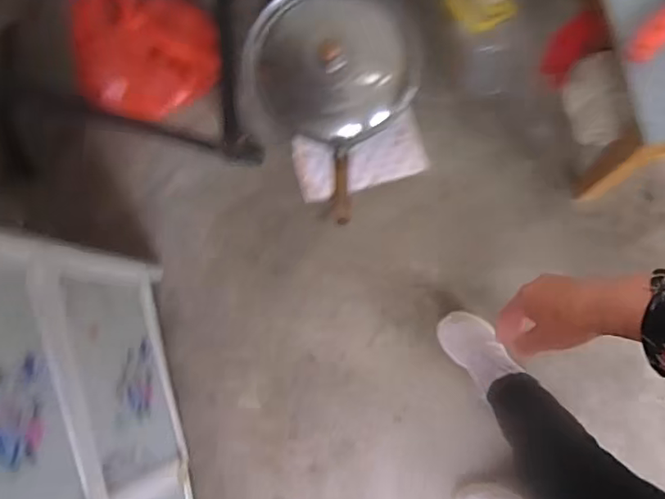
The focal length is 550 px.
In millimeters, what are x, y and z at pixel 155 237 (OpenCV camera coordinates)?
(-361, -26, 1219)

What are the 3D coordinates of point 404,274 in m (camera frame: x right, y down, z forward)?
(0.152, 0.053, 1.131)

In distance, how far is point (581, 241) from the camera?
3.512 feet

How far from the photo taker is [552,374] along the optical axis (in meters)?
1.064

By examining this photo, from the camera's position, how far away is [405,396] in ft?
3.620

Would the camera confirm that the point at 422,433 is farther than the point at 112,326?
Yes

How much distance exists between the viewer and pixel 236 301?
1.182 m

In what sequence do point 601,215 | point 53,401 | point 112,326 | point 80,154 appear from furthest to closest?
point 80,154
point 601,215
point 112,326
point 53,401

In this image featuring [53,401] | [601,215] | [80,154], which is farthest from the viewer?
[80,154]

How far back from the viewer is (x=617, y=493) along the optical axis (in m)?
0.676

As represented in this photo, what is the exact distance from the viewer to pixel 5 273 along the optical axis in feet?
2.530

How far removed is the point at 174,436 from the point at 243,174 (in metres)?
0.526

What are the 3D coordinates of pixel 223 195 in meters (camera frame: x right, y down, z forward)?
(-0.225, -0.115, 1.215)

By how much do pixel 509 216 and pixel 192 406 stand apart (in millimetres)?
759

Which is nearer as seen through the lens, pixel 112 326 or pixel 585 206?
pixel 112 326

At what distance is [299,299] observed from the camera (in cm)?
115.5

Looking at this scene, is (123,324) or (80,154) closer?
(123,324)

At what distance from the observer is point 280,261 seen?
1.176 m

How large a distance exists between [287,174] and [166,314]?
0.380 m

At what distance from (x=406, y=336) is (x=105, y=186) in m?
0.687

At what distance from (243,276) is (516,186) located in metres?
0.596

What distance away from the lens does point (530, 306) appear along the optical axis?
0.434 metres

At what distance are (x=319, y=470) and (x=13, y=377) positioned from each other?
596mm
